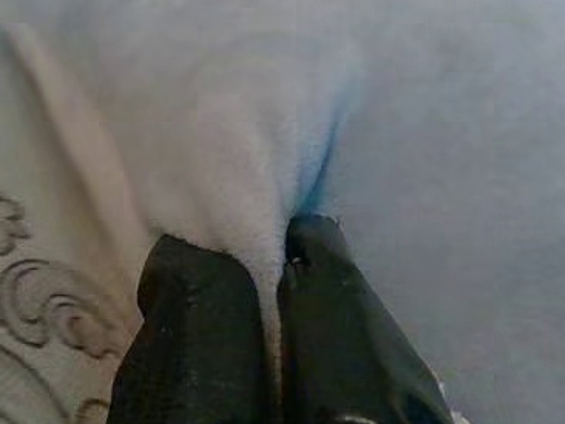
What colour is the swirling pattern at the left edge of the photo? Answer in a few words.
Dark greyish brown
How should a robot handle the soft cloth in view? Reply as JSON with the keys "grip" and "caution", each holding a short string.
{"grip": "pinch a fold of the fabric firmly enough that it doesn't slip", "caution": "lift slowly and avoid tugging, so the cloth isn't stretched or snagged"}
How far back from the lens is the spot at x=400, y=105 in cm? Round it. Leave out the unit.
13
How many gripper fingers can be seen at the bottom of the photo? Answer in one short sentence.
There are two gripper fingers in view.
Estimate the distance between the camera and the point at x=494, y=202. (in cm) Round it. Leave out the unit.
12
